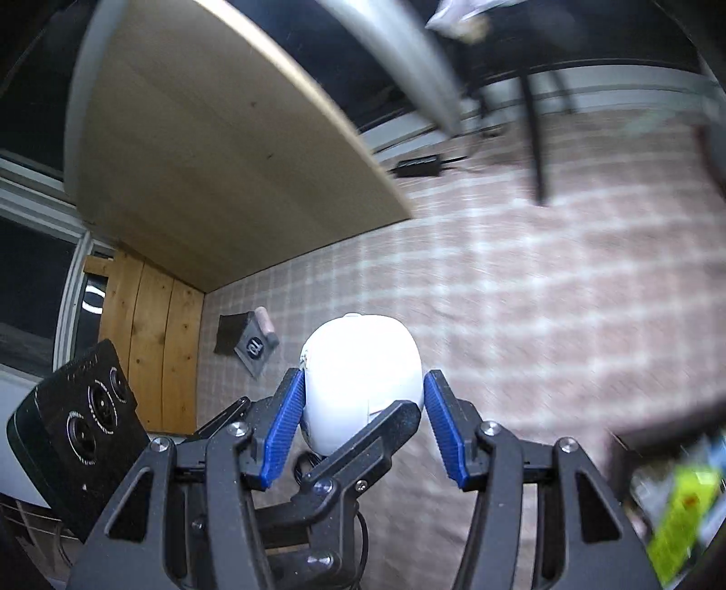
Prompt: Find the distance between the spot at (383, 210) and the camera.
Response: 31.3 cm.

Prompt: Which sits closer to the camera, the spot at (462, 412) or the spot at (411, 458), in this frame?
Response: The spot at (462, 412).

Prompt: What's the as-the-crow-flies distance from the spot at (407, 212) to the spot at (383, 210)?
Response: 2.9 cm.

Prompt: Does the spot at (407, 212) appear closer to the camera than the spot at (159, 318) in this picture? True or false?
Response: True.

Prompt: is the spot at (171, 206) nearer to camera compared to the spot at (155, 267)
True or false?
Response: True.

